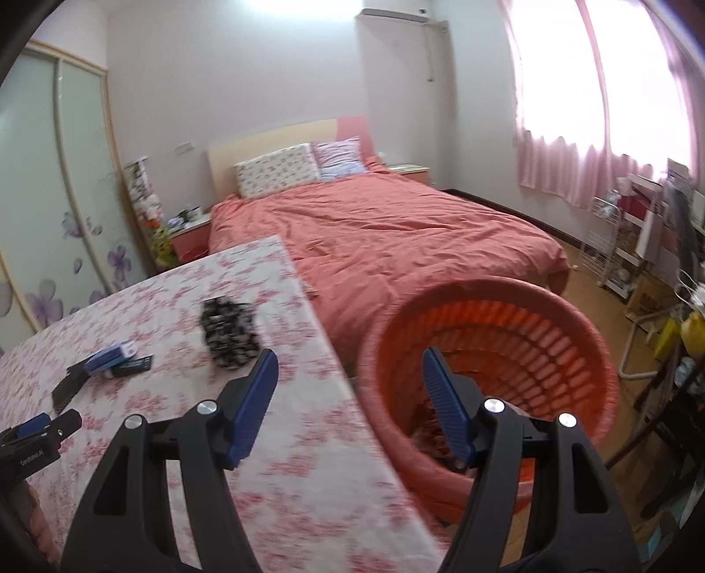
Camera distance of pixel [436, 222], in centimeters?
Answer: Somewhere near 114.3 centimeters.
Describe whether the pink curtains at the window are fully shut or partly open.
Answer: The pink curtains are partly open, letting in bright light.
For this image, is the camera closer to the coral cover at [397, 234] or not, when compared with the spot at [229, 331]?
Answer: No
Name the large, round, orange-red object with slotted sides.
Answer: A plastic basket
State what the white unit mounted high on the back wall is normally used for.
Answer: It is normally used to cool the air in the room.
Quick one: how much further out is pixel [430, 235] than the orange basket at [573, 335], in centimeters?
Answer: Depth difference is 80.7 centimeters.
